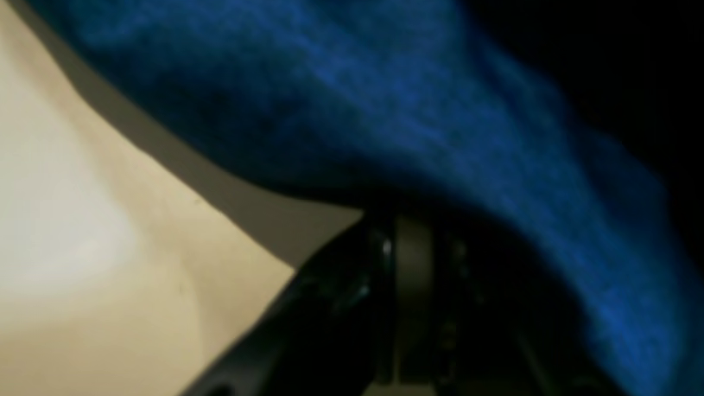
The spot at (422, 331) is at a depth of 95mm.
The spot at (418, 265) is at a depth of 95mm.
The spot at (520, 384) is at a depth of 64mm.
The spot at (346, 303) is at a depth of 82mm.
